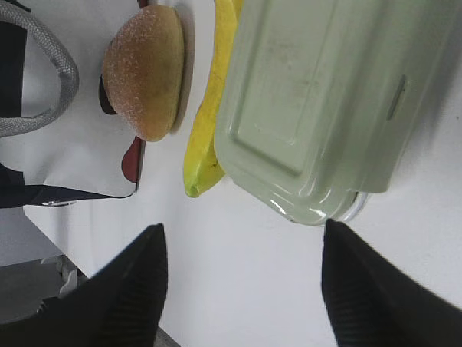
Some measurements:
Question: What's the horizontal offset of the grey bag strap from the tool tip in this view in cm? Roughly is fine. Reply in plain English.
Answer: Looks like 16 cm to the left.

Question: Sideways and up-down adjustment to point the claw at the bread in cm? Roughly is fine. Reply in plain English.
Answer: 8 cm to the left and 3 cm up, roughly.

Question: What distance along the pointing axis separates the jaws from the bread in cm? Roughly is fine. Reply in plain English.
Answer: Close to 22 cm.

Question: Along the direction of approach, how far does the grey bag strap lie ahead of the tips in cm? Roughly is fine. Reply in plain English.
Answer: About 20 cm, forward only.

